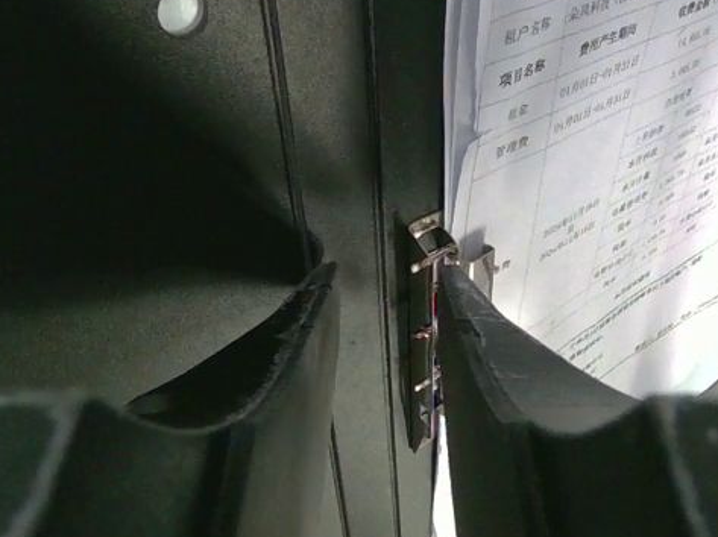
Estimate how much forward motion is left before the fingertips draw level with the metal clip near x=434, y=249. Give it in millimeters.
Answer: 14mm
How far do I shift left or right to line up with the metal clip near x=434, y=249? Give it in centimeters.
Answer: 1.2cm to the right
